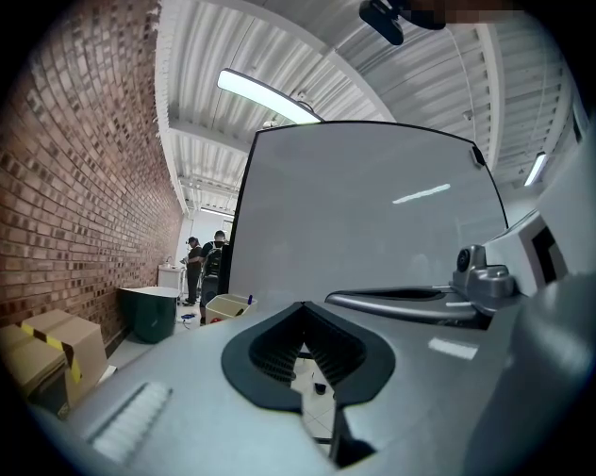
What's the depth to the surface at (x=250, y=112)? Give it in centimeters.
Relative to the camera, the surface at (x=250, y=112) sits at a depth of 145.0 centimeters.
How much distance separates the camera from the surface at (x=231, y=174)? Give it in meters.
The surface at (x=231, y=174) is at a depth of 2.691 meters.
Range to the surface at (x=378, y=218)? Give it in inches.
The surface at (x=378, y=218) has a depth from the camera of 15.8 inches.
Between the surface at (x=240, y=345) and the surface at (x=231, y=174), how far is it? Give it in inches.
The segment joining the surface at (x=231, y=174) and the surface at (x=240, y=345) has a length of 129.0 inches.
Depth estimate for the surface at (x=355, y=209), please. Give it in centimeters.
Measured from the camera, the surface at (x=355, y=209) is 42.0 centimeters away.
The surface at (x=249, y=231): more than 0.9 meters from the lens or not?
no
